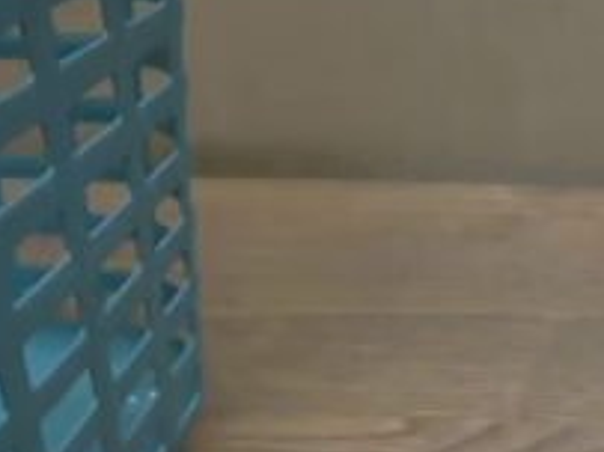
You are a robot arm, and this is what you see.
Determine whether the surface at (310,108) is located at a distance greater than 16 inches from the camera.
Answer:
yes
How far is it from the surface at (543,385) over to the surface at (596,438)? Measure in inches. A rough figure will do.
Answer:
around 2 inches
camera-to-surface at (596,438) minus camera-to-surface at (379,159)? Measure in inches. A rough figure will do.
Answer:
around -11 inches
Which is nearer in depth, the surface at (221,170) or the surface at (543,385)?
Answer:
the surface at (543,385)
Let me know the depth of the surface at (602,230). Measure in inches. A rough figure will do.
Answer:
around 21 inches
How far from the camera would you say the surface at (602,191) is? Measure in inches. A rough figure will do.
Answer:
around 23 inches
